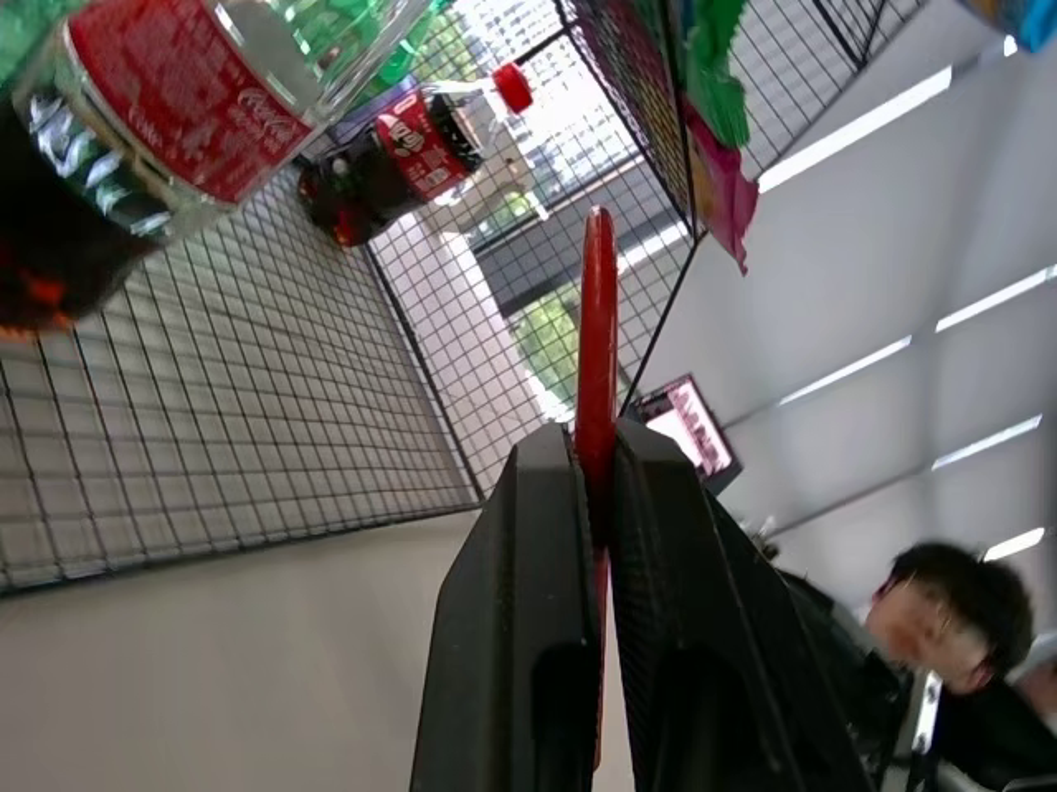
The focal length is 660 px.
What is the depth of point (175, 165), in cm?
15.0
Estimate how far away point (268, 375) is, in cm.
28.4
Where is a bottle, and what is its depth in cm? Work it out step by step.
Position in the image: (431, 139)
Edges: (313, 217), (524, 76)
Size in the image = sqrt((524 - 313)^2 + (217 - 76)^2) = 254 px
Actual size: about 15.8 cm
Distance = focal length * actual size / size in the image = 660 * 15.8 / 254 = 41.1 cm
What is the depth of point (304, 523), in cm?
25.7
